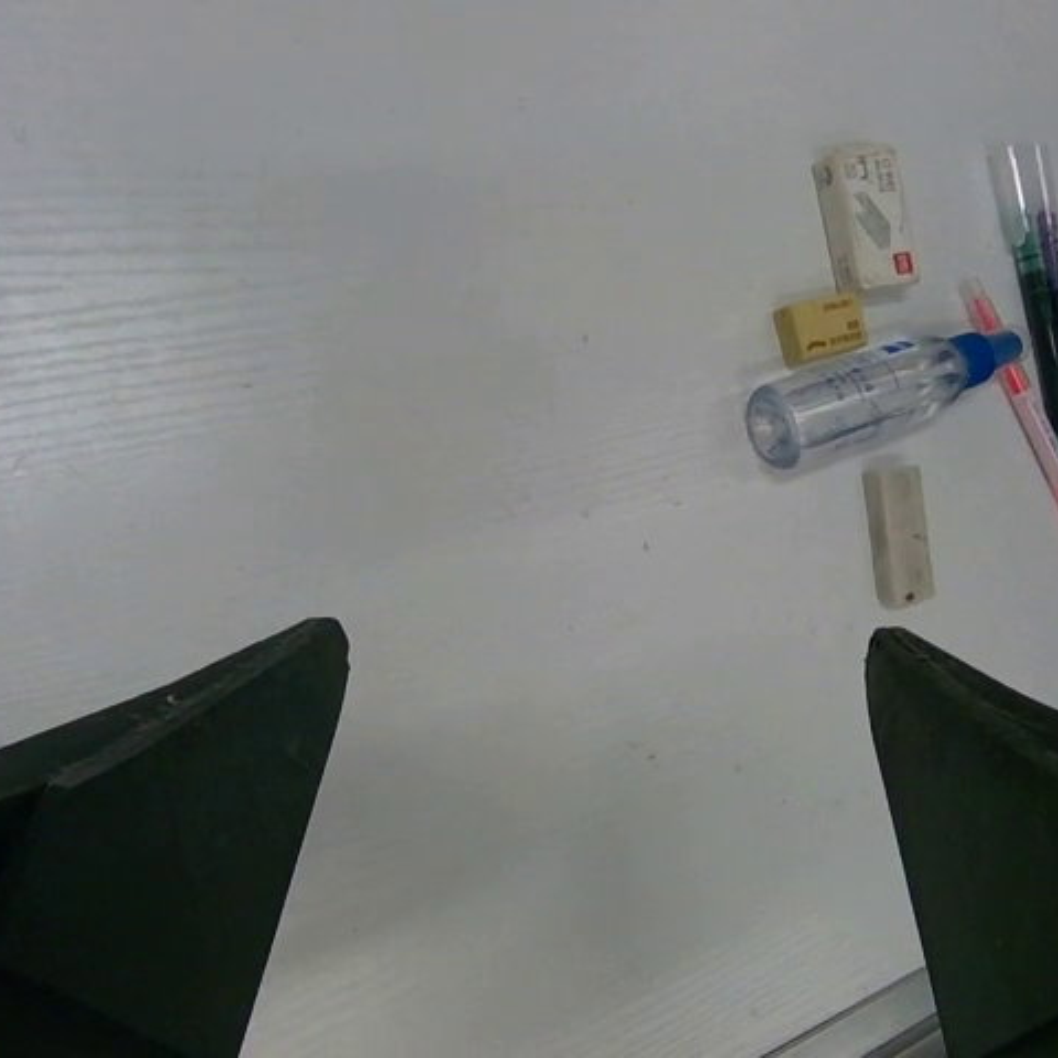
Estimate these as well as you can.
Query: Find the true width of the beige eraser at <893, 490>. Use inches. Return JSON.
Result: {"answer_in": 0.9}
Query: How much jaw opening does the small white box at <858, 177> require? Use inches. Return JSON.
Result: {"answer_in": 1.2}
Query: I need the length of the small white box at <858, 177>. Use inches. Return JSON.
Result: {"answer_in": 2.2}
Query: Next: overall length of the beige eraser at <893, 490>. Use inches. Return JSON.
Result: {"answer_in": 2.1}
